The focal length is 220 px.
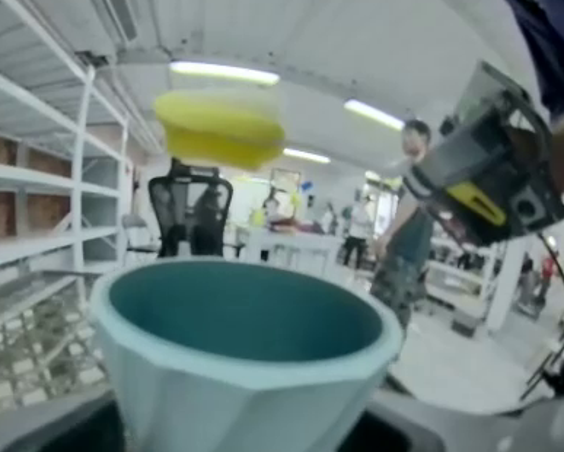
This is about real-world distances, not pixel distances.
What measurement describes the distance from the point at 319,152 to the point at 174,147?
575.5 centimetres

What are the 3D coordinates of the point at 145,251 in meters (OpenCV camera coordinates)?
(-1.422, 0.215, 2.011)

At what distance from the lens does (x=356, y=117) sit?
3.964 meters

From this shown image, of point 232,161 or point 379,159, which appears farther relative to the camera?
point 379,159

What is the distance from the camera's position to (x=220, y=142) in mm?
134

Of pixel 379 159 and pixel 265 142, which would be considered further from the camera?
pixel 379 159

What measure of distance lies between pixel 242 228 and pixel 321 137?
438.0 centimetres

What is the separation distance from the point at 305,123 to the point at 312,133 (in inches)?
18.49

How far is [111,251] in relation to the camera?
2.123m

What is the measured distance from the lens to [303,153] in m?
5.430

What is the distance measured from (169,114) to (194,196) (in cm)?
110.0

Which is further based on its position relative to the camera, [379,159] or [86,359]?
[379,159]

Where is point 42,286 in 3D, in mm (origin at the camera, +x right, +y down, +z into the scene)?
(-466, 91, 264)

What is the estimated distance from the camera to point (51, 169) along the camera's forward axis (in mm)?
1525

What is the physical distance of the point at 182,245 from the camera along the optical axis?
1.158 meters

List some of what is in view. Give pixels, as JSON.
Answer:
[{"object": "teal cup", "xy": [241, 378]}]

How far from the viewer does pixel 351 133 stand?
181.66 inches

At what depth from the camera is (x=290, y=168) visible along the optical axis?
5984 millimetres
